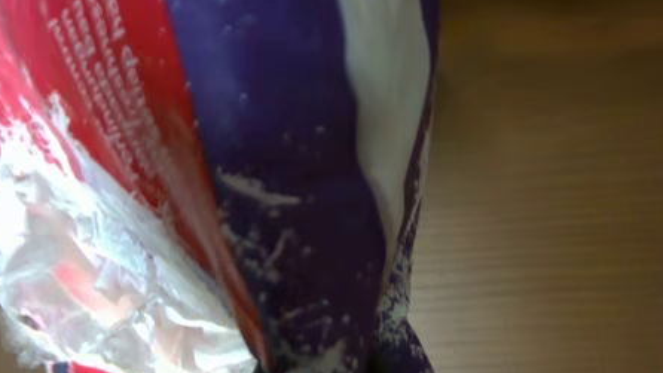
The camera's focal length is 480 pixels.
Could you tell me how far apart the spot at pixel column 657, row 14 and the spot at pixel column 596, row 70 really are in centimeters? Just the number.
2.6
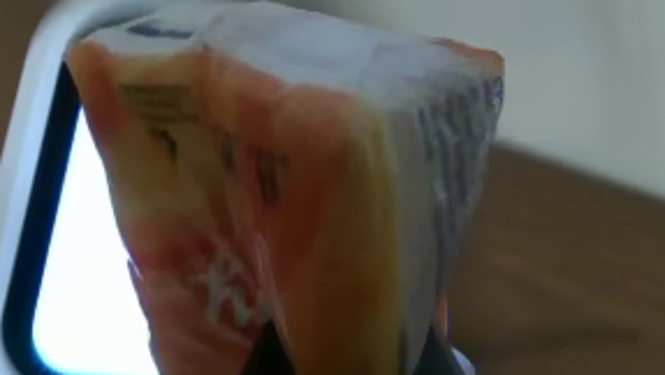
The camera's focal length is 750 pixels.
Could you tell me how far apart the spot at pixel column 497, row 24 and the spot at pixel column 596, row 1 really are in centimeters? Just the number.
3.1
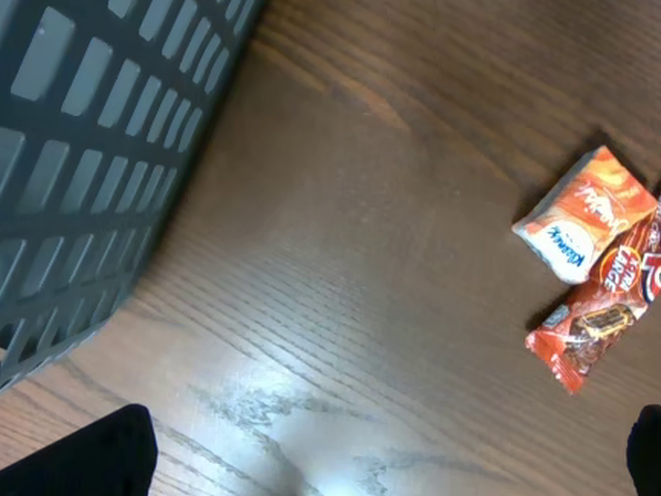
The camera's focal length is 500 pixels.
Could you tell me how far apart the spot at pixel column 333, row 475 and the spot at pixel column 153, row 206 really are in centimeters? Just the number.
21.4
